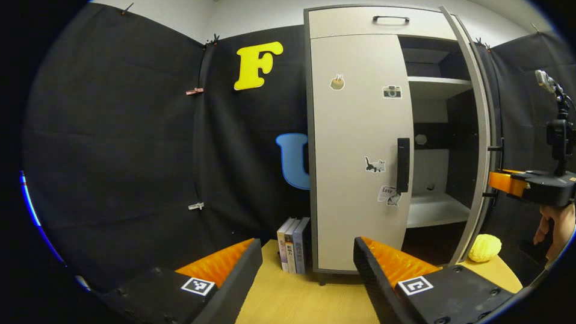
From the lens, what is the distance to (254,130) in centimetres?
99.7

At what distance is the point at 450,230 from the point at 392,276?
2.285 ft

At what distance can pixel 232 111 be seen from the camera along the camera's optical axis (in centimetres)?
100.4

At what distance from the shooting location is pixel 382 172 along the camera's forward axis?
447mm

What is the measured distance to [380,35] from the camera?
38.8 cm

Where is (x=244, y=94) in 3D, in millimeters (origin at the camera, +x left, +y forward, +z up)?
(250, 987, 415)

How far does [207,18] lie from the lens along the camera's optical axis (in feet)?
3.387

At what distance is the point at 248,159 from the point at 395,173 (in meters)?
0.761

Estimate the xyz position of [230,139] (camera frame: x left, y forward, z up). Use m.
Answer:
(0.316, 1.010, 0.135)

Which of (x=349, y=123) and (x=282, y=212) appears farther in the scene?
(x=282, y=212)

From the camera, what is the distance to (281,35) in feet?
2.976

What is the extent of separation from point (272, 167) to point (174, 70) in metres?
0.824

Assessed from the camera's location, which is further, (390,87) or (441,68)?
(441,68)

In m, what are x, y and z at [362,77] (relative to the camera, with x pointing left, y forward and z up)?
(-0.191, 0.430, 0.248)

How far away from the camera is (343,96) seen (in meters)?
0.455

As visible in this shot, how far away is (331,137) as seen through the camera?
482 millimetres

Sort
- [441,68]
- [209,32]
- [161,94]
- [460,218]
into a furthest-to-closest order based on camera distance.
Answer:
[209,32], [161,94], [441,68], [460,218]

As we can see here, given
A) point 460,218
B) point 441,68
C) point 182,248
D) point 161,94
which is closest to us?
point 460,218

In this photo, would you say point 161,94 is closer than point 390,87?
No

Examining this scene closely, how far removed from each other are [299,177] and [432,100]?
75.4 centimetres

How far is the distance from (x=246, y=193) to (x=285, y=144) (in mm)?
381

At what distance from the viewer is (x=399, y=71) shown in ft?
1.280

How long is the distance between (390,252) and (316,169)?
0.405 metres
